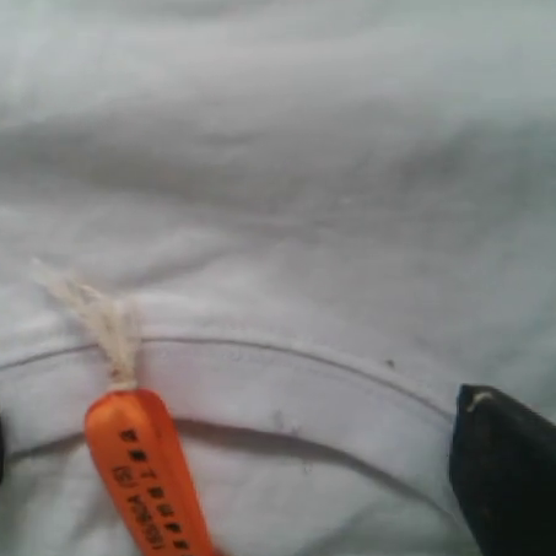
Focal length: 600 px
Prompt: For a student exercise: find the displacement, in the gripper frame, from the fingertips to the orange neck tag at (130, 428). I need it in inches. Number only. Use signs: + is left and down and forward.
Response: [0.7, -0.2, -0.3]

